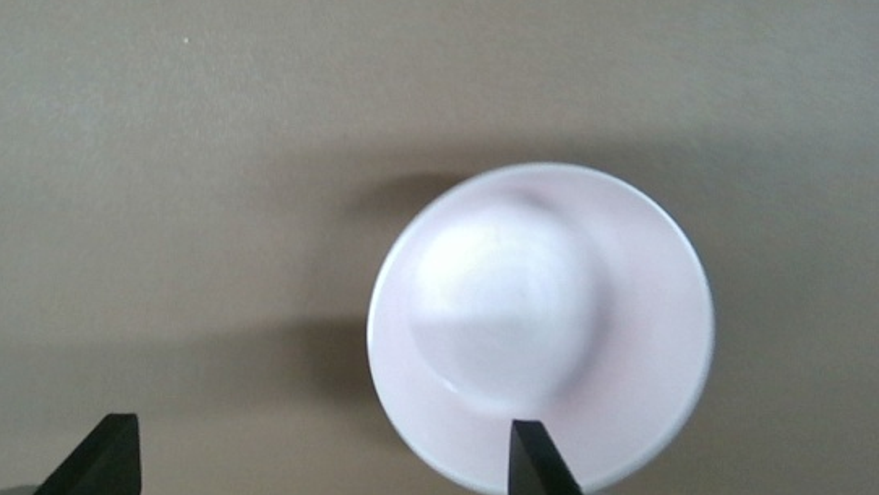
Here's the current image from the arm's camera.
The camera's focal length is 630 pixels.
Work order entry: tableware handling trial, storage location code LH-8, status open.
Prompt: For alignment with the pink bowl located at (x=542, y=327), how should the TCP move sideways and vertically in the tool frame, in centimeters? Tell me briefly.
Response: Move 8.3 cm to the right and 1.0 cm up.

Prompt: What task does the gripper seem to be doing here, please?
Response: Probably reaching to grasp a bowl

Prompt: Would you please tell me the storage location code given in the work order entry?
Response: The storage location code is LH-8.

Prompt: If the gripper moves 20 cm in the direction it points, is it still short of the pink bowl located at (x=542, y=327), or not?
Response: nope

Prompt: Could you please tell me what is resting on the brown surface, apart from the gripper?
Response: A pale pink bowl

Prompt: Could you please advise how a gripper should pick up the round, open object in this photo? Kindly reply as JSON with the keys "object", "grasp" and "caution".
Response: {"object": "bowl", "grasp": "pinch the rim with one finger inside and one outside", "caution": "use gentle force and keep it level so that it does not tip"}

